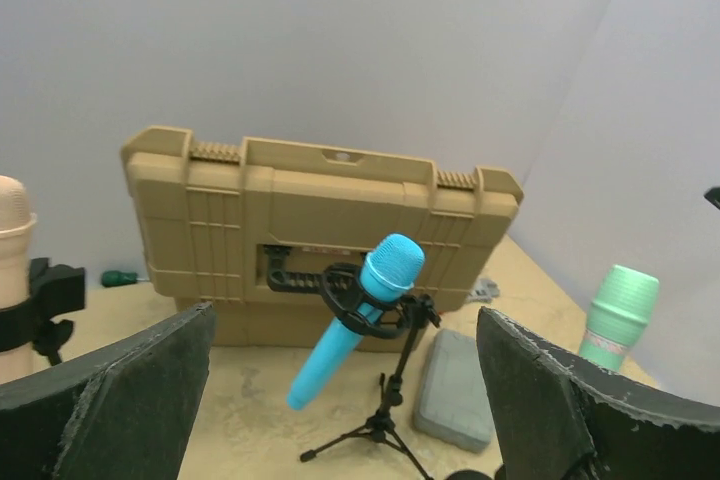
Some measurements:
**Question:** Which direction and how far sideways to align the fingertips with the blue microphone at (326, 352)?
a) 3.5 cm to the left
b) 3.5 cm to the right
**Answer:** a)

**Question:** Quick check: fingertips to the blue microphone at (326, 352), along the approach axis, how far?
a) 7.9 cm
b) 12.6 cm
**Answer:** b)

**Question:** Distance between end-effector fingertips and the tan case at (319, 210)?
a) 32.5 cm
b) 17.7 cm
c) 9.6 cm
**Answer:** a)

